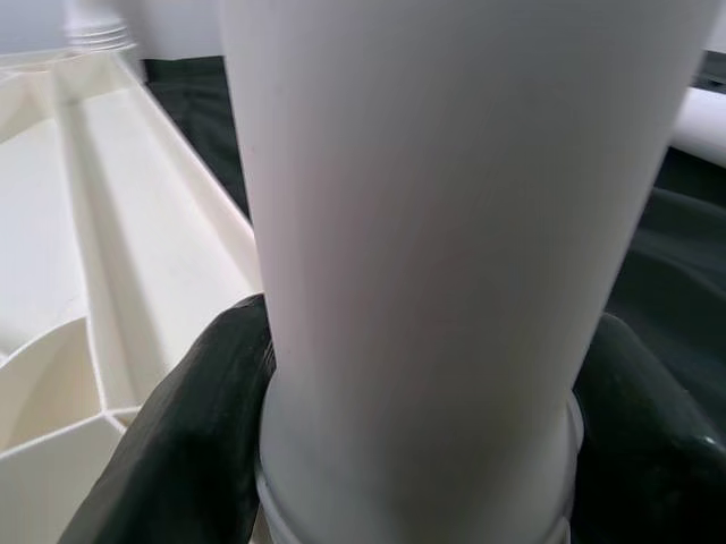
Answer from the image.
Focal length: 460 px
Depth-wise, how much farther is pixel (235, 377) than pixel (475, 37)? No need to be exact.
22 millimetres.
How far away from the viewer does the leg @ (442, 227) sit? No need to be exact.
50 millimetres.
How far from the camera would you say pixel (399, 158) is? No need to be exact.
47 millimetres.
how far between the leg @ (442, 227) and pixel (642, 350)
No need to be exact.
37 millimetres.
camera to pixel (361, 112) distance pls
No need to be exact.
46 millimetres.
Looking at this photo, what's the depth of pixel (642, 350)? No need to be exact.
64 millimetres.
